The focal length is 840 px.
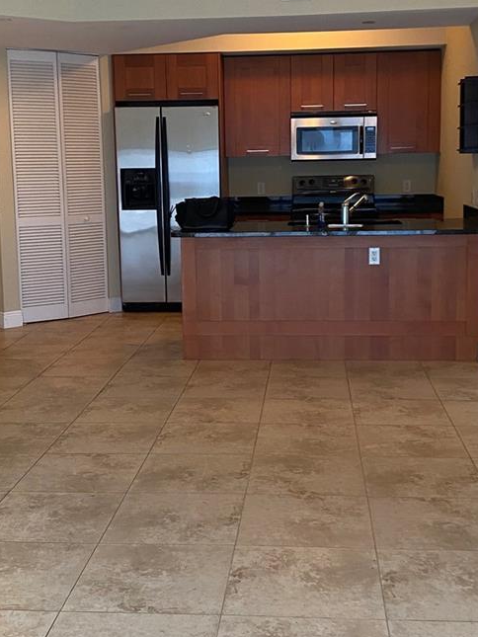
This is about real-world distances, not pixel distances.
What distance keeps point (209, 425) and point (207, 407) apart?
0.31 meters

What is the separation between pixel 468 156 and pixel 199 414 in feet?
9.69

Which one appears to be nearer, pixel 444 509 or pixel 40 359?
pixel 444 509

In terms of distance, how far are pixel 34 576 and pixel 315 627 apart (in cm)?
94

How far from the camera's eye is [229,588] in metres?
2.69

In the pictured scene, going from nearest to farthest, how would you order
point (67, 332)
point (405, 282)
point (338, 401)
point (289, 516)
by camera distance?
point (289, 516) < point (338, 401) < point (405, 282) < point (67, 332)

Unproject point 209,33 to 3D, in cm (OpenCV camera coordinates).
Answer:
(-20, -197, 571)

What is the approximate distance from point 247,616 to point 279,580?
24 cm

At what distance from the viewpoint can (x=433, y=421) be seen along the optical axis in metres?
4.29

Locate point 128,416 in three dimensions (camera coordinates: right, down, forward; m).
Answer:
(-0.58, 0.51, 4.49)

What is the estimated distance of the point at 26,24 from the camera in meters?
5.31

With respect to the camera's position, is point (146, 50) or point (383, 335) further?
point (146, 50)

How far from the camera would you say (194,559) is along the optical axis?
288 cm

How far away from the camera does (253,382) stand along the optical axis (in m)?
5.11

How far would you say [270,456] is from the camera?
3.83 metres

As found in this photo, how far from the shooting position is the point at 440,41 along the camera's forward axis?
7.08 meters

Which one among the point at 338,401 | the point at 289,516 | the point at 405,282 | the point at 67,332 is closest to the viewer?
the point at 289,516

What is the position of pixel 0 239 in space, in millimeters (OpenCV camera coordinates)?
(-1893, -630, 6654)

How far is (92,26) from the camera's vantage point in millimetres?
5400

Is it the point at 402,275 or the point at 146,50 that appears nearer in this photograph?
the point at 402,275

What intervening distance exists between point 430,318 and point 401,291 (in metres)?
0.26

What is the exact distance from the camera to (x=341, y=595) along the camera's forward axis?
2635 millimetres

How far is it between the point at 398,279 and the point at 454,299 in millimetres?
382
